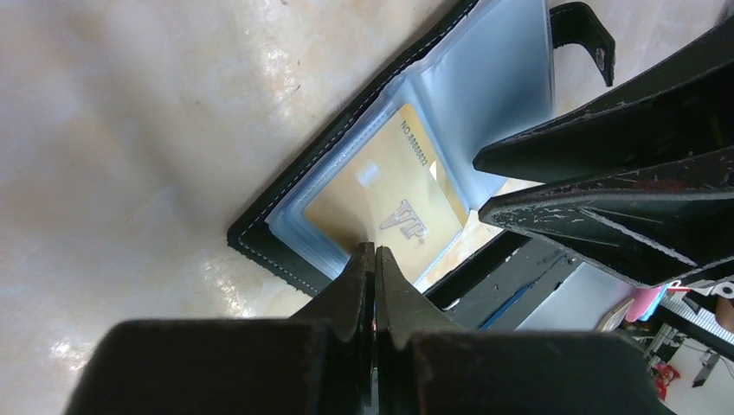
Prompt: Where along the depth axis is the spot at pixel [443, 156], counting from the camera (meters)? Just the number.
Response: 0.158

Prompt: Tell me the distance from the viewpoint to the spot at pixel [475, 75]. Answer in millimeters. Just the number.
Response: 148

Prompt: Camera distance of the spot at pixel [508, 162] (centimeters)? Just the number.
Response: 16.7

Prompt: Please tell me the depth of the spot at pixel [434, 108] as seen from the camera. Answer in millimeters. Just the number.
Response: 142

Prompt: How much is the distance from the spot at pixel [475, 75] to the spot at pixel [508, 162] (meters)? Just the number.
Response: 0.043

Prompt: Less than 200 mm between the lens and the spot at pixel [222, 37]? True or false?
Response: True.

